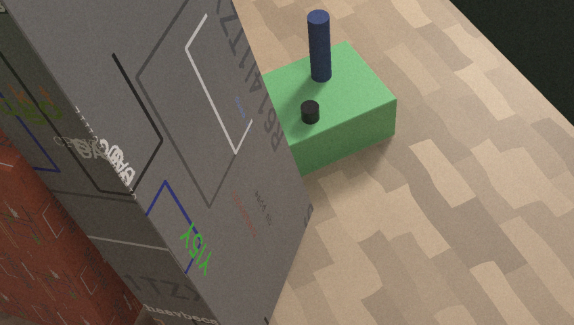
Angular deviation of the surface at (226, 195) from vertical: 12°
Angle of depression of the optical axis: 51°
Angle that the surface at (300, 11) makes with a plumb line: 90°
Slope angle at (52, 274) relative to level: 90°
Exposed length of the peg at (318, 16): 2 inches
